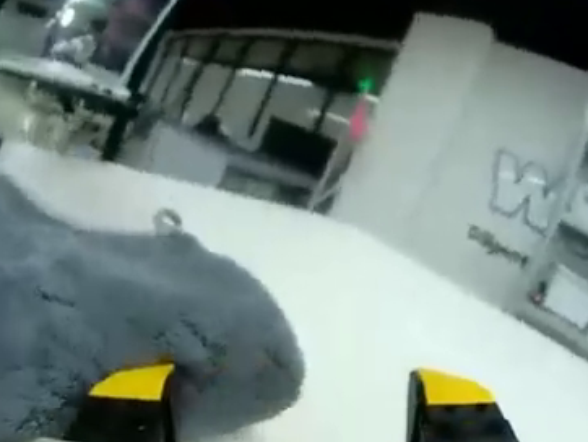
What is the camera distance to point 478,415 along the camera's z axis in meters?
0.071

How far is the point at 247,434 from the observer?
17.0cm

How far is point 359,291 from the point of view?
51.5cm

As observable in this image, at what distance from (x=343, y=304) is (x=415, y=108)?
253.6 centimetres

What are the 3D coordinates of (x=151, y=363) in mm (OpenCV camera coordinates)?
(-48, 49, 103)

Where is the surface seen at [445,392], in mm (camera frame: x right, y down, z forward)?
(45, 51, 86)

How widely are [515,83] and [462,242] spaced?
1.362 metres

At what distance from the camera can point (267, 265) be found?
462 millimetres

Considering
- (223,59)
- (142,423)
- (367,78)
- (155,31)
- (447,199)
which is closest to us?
(142,423)

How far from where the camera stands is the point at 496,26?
2.229m

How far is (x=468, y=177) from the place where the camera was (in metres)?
2.382

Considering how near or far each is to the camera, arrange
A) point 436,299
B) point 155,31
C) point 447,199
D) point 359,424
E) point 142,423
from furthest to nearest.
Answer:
point 447,199 → point 436,299 → point 155,31 → point 359,424 → point 142,423

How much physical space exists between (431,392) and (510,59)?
3.051 meters

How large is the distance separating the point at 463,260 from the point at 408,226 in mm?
520

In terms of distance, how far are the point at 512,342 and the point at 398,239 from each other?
6.901 feet

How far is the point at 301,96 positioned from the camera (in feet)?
13.047

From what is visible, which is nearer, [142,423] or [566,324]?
[142,423]

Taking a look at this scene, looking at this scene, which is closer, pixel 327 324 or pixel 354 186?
pixel 327 324

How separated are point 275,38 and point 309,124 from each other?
5.019ft

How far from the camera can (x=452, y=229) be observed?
2.435 metres

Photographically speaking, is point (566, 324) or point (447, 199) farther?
point (447, 199)

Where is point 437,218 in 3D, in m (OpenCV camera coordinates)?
(1.109, -0.015, 2.504)

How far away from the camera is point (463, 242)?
7.794 feet
